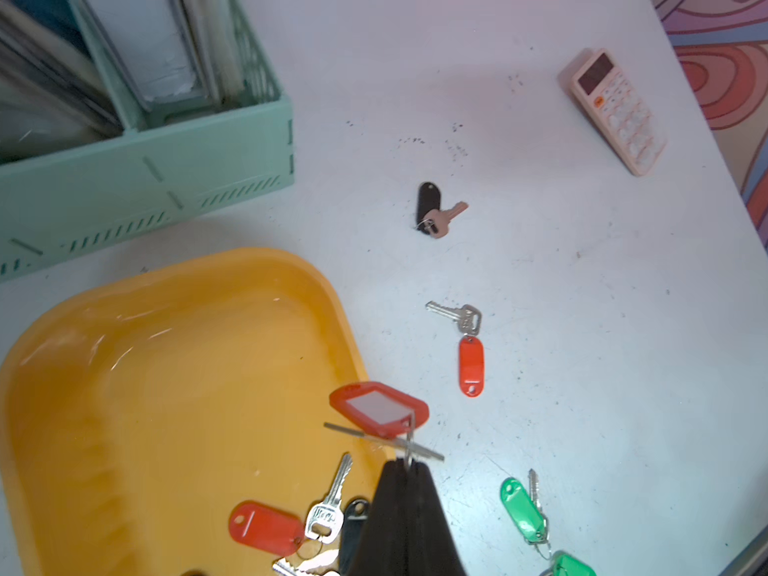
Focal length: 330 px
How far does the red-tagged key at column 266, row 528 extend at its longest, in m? 0.050
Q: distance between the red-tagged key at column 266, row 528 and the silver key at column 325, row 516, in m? 0.039
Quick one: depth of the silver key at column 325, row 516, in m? 0.233
